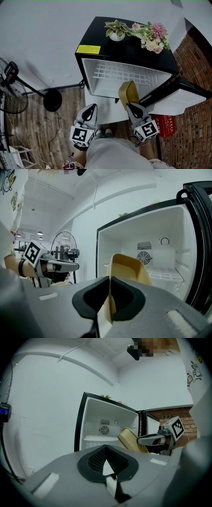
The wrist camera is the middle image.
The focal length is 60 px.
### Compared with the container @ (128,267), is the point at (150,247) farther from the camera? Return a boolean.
true

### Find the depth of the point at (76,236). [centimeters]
around 141.0 cm

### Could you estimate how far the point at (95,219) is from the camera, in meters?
around 1.006 m

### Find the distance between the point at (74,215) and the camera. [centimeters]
around 141.2 cm

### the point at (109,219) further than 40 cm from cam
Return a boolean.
true

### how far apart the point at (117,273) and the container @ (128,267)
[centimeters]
around 4.0 cm

